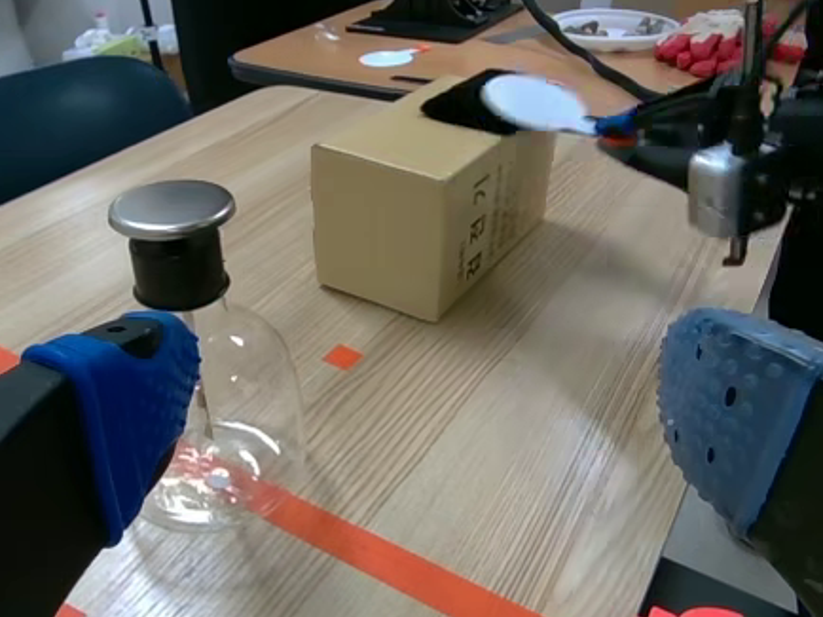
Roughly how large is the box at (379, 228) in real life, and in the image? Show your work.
True span ≈ 14.7 cm
Opposite edges: (323, 283), (480, 131)
Span in pixels = √((480 - 323)² + (283 - 131)²) = 219 px
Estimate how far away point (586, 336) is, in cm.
46.8
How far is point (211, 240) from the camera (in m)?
0.30
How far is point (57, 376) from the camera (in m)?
0.09
